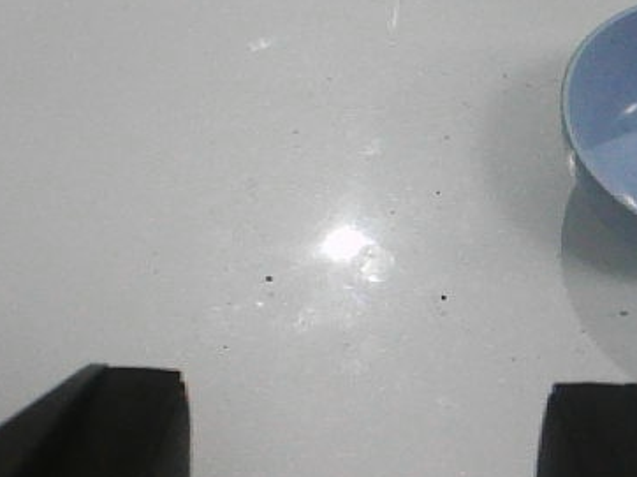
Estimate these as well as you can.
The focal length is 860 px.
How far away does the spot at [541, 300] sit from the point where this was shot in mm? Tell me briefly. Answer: The depth of the spot at [541, 300] is 372 mm.
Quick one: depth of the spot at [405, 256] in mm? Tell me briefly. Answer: The spot at [405, 256] sits 388 mm from the camera.
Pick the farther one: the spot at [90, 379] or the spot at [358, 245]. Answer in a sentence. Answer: In terms of distance to the camera, between the spot at [90, 379] and the spot at [358, 245] the larger belongs to the spot at [358, 245].
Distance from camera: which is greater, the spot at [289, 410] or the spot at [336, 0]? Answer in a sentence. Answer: Of the spot at [289, 410] and the spot at [336, 0], the camera is farther from the spot at [336, 0].
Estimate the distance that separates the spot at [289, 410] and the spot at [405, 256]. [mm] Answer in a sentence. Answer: The spot at [289, 410] and the spot at [405, 256] are 87 mm apart.
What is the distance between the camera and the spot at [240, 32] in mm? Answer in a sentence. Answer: The camera is separated from the spot at [240, 32] by 467 mm.
